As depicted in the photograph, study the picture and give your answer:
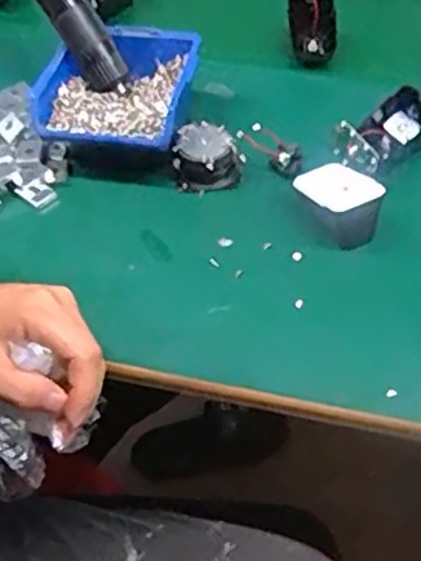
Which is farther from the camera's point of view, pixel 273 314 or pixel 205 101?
pixel 205 101

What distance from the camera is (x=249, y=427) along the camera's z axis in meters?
1.27

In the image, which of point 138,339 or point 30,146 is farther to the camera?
point 30,146

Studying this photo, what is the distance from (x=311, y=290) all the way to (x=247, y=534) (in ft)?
0.68

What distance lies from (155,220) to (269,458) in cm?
75.5

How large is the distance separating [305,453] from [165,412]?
264mm

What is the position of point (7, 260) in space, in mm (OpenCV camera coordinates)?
(-152, -14, 570)

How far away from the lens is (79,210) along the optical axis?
1.965ft

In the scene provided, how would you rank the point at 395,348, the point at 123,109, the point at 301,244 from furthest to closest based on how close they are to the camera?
the point at 123,109
the point at 301,244
the point at 395,348

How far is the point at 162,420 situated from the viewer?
131.4 centimetres

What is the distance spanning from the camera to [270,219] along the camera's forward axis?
56.8cm

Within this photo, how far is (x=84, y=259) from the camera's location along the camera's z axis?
563 mm

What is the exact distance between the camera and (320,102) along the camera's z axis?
27.33 inches

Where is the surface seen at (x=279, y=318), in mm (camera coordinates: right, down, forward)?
(48, 27, 502)

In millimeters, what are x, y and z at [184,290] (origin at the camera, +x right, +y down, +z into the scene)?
(-18, 8, 528)

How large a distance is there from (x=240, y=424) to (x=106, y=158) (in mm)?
751

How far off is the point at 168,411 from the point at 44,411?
0.89 metres

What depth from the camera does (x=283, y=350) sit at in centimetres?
48.1

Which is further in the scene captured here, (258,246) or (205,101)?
(205,101)

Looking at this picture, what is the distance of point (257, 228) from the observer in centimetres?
56.1

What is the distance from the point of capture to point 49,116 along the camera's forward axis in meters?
0.60

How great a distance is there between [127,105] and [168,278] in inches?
6.30

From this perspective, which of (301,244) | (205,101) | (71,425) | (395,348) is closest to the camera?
(71,425)
